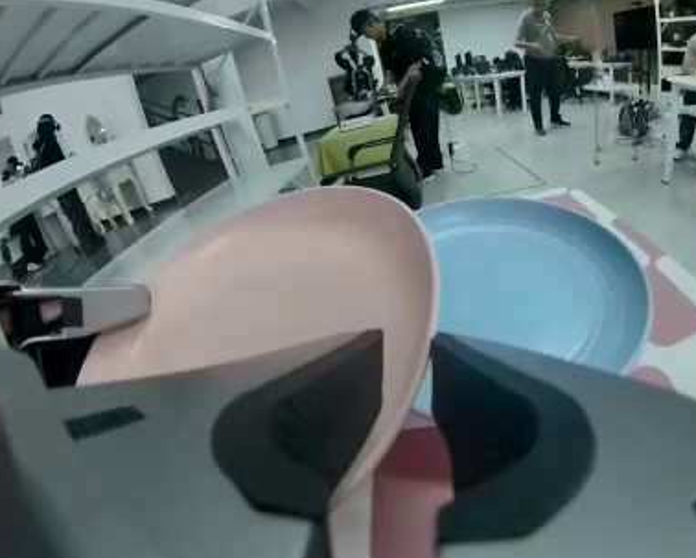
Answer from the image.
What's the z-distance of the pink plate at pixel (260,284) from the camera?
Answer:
0.2 meters
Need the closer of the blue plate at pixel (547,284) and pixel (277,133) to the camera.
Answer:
the blue plate at pixel (547,284)
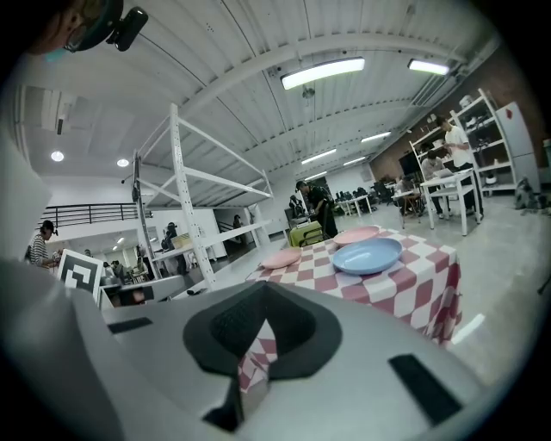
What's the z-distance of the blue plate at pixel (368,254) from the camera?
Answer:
0.4 meters
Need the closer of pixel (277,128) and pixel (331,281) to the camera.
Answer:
pixel (331,281)
